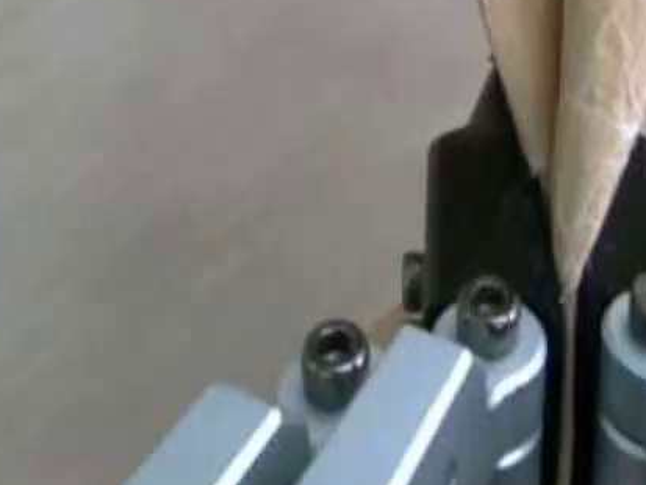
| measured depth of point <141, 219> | 265 mm |
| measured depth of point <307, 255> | 286 mm |
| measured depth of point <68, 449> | 240 mm |
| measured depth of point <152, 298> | 260 mm |
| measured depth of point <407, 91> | 325 mm |
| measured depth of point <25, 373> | 240 mm |
